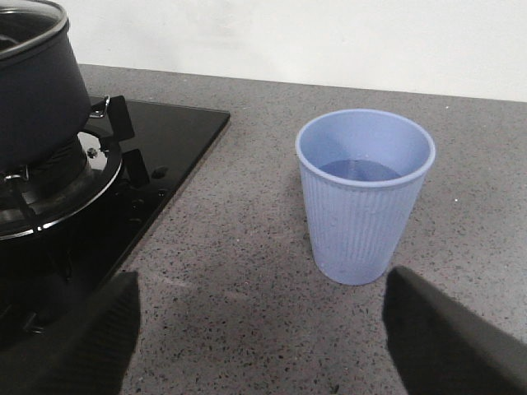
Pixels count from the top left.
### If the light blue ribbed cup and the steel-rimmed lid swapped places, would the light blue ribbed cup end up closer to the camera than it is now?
No

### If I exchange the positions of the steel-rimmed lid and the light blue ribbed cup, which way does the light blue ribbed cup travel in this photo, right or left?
Left

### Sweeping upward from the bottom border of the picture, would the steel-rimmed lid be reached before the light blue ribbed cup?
No

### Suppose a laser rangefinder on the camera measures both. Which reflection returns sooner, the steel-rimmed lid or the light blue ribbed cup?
The light blue ribbed cup

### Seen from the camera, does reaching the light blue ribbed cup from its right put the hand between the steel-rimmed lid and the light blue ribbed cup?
No

